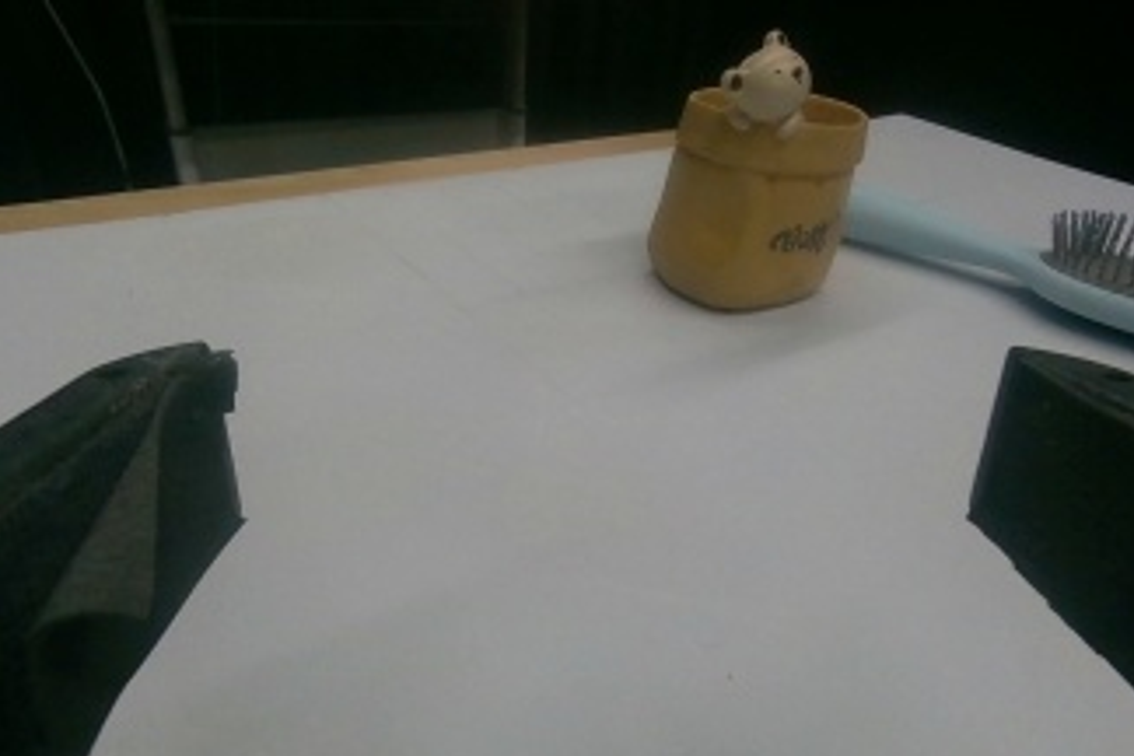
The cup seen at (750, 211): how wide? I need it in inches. 2.9 in
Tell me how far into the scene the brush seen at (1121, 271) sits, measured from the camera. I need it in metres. It's 0.339 m away.
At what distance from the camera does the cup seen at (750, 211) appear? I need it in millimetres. Somewhere near 300 mm.
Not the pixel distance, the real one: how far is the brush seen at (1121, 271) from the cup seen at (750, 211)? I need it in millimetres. I get 181 mm.
